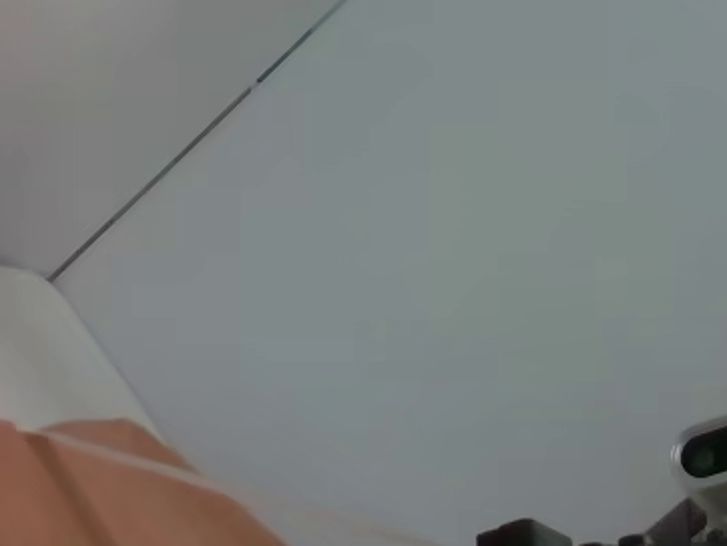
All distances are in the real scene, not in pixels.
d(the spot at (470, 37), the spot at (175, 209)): 24.1 cm
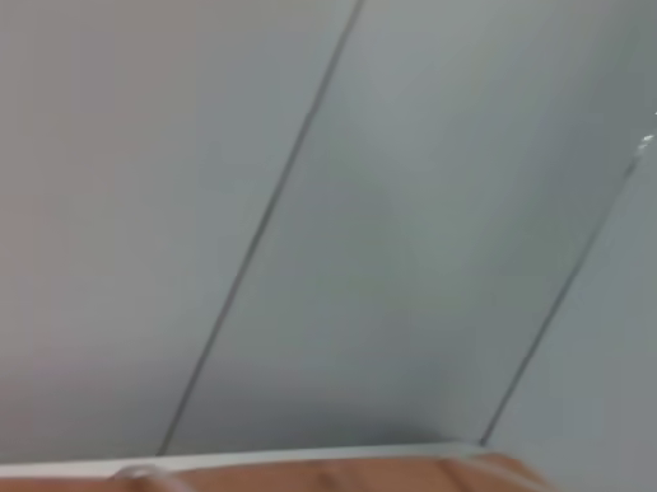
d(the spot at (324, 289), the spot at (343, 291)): 2.2 cm
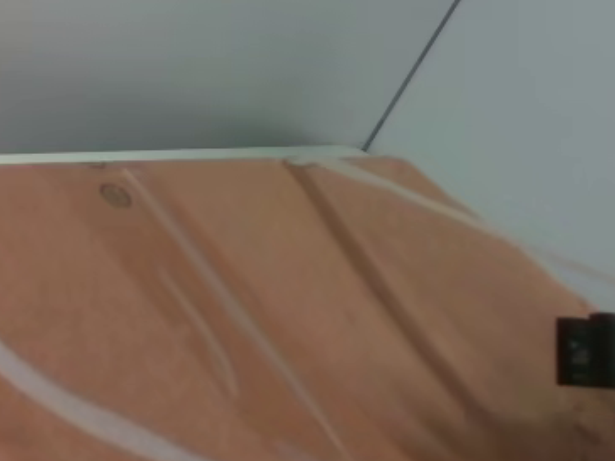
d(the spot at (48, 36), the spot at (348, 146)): 32.9 cm
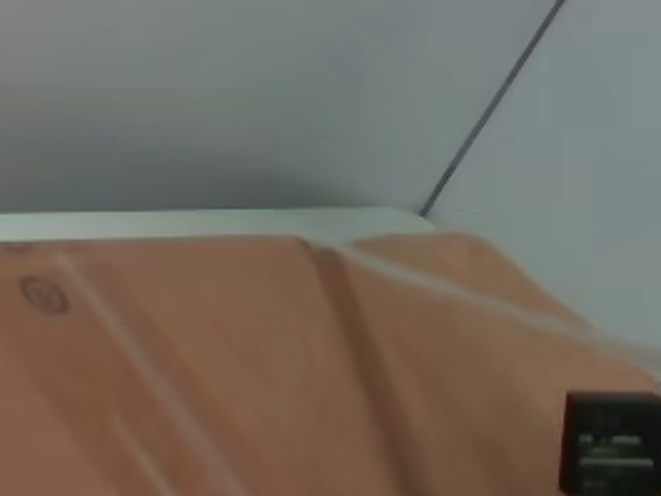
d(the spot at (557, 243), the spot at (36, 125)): 31.1 cm
